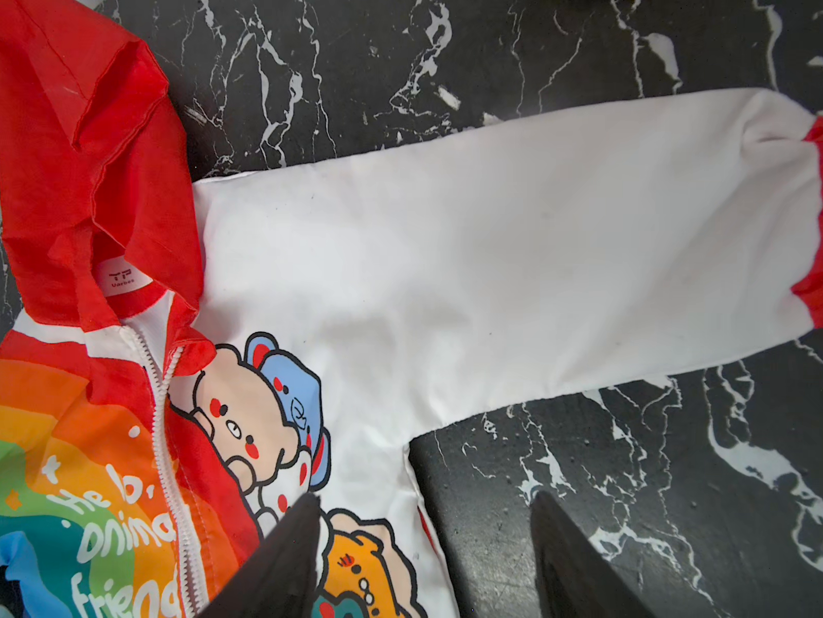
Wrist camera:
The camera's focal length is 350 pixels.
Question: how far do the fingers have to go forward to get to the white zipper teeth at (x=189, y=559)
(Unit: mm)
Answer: ~77mm

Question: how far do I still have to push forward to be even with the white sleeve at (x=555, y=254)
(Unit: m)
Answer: ~0.117m

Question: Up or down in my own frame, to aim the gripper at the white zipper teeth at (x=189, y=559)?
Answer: down

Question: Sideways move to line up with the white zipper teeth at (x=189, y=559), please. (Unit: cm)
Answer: left by 16.5cm

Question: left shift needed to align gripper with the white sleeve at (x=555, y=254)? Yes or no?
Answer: no

